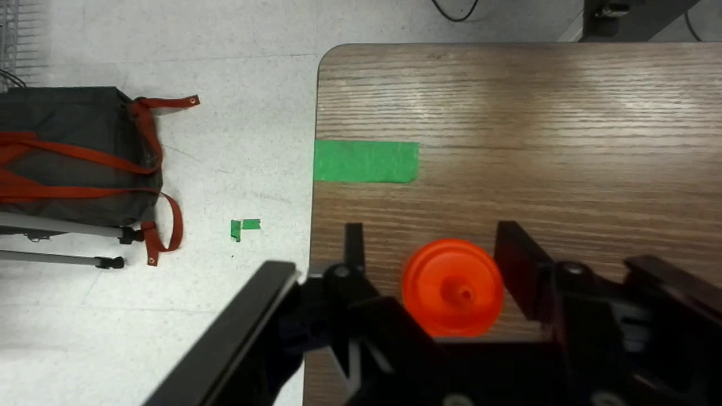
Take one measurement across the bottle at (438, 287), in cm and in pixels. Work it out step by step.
Actual span ≈ 3.4 cm
Endpoints: (401, 288), (503, 287)
Span in the image = sqrt((503 - 401)^2 + (288 - 287)^2) = 102 px
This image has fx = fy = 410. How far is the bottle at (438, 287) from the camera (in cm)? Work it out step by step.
Depth = focal length * actual span / span in the image = 410 * 3.4 / 102 = 13.7 cm
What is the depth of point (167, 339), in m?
0.975
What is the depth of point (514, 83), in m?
0.230
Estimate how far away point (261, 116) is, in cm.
96.8
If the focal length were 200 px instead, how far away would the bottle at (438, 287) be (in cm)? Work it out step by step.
Depth = focal length * actual span / span in the image = 200 * 3.4 / 102 = 6.7 cm
